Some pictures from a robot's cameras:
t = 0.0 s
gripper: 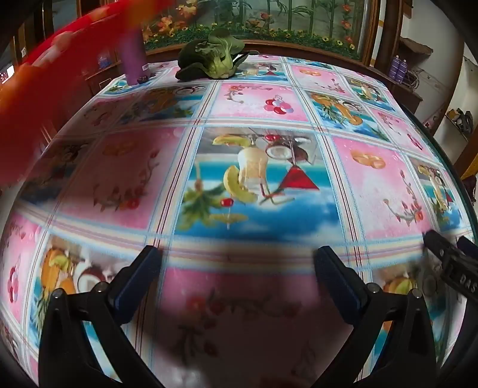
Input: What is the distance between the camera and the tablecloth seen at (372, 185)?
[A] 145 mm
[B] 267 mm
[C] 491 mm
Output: [A] 145 mm
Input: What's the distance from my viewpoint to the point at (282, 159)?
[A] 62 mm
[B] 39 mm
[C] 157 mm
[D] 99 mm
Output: [C] 157 mm
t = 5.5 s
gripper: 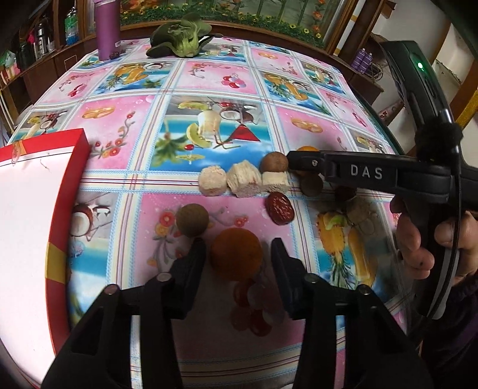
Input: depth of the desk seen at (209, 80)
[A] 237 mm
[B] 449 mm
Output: [A] 237 mm
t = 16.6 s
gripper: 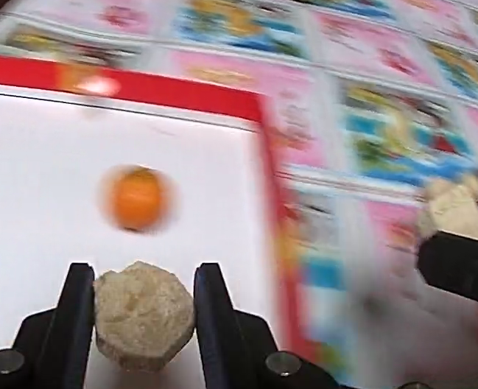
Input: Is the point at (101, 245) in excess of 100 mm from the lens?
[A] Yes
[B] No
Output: [A] Yes
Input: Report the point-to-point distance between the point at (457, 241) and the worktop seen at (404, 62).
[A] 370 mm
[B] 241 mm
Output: [A] 370 mm
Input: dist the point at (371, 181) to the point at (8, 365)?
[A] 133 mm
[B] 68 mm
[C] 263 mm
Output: [C] 263 mm
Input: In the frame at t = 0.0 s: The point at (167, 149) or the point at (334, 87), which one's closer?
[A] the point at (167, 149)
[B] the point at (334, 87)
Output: [A] the point at (167, 149)
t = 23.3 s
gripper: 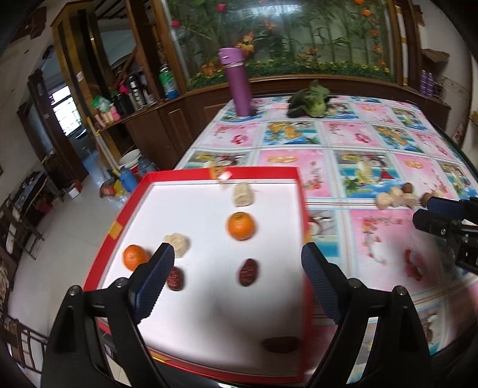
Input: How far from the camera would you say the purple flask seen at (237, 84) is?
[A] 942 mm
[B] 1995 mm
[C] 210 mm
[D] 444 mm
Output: [D] 444 mm
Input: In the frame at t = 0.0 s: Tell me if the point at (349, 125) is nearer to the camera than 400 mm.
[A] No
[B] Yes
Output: [B] Yes
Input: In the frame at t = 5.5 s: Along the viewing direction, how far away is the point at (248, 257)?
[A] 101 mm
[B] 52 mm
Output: [A] 101 mm
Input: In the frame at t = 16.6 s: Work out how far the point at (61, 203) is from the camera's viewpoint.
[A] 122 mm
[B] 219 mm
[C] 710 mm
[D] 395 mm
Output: [B] 219 mm
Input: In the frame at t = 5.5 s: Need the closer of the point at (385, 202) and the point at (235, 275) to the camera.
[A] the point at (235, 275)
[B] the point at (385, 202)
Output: [A] the point at (235, 275)
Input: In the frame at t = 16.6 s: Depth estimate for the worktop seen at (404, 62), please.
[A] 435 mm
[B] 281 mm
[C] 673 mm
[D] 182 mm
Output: [A] 435 mm
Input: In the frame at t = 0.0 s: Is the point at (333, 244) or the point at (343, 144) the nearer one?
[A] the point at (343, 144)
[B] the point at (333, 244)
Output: [B] the point at (333, 244)
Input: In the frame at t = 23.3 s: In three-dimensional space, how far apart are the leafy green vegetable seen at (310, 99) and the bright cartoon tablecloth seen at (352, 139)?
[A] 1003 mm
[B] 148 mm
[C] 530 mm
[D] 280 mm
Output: [B] 148 mm
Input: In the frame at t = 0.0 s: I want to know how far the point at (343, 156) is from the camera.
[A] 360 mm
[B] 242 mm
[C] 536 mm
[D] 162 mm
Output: [D] 162 mm
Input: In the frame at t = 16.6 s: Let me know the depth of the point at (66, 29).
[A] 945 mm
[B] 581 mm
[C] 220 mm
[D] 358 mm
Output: [D] 358 mm
